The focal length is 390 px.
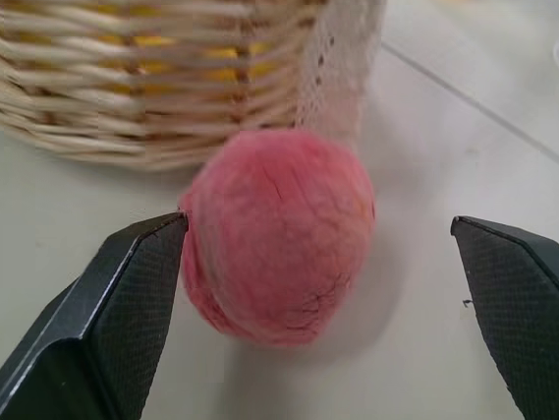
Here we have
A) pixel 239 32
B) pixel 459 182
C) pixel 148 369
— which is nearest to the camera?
pixel 148 369

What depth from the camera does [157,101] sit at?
0.121 metres

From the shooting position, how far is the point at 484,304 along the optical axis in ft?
0.288

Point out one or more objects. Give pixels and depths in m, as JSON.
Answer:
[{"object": "wicker basket", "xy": [158, 71], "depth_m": 0.114}, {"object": "pink peach", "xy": [277, 234], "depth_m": 0.093}]

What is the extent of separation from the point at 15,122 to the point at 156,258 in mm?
93

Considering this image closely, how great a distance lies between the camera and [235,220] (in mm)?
95

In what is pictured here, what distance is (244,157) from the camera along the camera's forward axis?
0.313 ft

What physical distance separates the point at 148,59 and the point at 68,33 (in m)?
0.021

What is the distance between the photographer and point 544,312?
67mm

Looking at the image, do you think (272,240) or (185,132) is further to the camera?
(185,132)

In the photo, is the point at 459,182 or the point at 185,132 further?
the point at 459,182

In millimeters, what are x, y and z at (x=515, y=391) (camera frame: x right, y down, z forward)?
(46, 36, 75)

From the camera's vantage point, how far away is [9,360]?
5.4 centimetres

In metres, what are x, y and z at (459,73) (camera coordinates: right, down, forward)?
(0.116, -0.088, 0.247)

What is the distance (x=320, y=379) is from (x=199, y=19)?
0.111 meters

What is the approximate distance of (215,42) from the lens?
11.1 centimetres

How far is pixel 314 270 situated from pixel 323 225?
0.011 m

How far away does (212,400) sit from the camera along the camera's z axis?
110 mm
